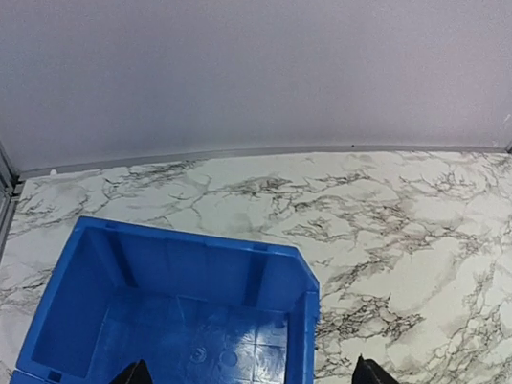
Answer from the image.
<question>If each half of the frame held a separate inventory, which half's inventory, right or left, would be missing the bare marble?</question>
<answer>left</answer>
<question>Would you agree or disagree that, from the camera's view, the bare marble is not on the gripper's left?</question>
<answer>agree</answer>
